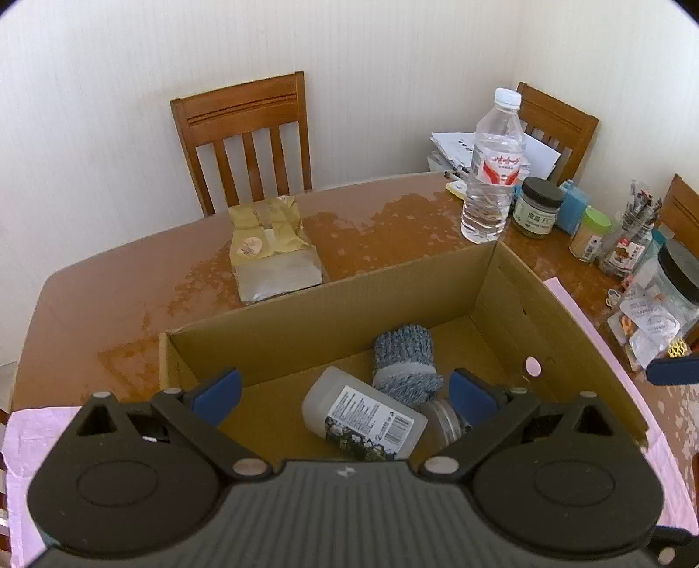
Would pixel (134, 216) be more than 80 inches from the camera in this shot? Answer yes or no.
No

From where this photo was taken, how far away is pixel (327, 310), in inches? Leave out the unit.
9.6

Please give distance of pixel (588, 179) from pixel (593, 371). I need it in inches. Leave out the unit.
42.0

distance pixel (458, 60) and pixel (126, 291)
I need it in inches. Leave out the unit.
48.0

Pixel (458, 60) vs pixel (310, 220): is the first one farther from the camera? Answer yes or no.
Yes

